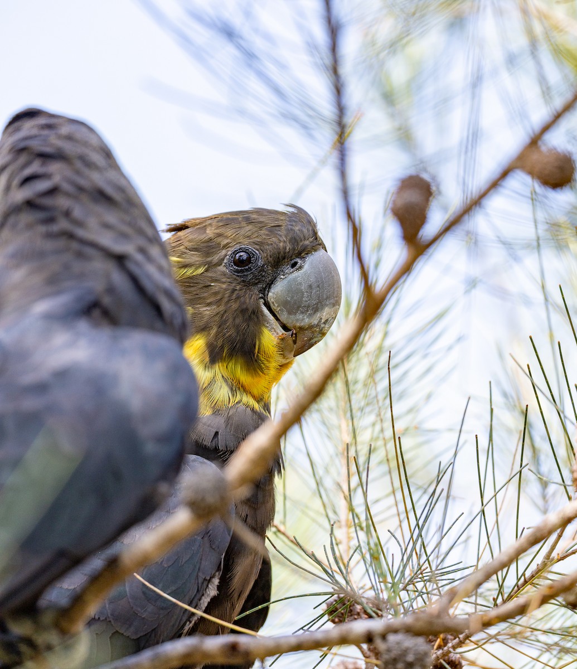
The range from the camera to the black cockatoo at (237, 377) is 21.9 inches.
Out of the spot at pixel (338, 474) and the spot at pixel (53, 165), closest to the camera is the spot at pixel (53, 165).
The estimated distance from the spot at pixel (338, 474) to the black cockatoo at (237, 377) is 2.7 inches.
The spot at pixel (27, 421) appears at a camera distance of 14.2 inches.
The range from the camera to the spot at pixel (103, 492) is 14.2 inches.
